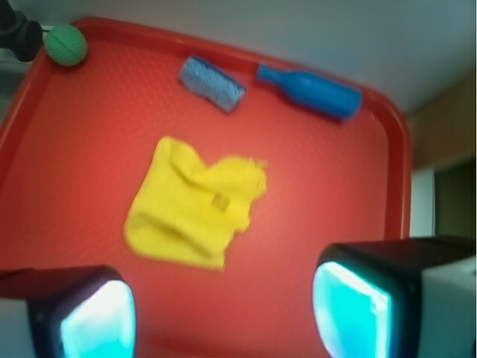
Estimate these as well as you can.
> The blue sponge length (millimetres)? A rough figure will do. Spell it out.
seventy millimetres
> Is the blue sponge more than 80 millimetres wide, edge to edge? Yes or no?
no
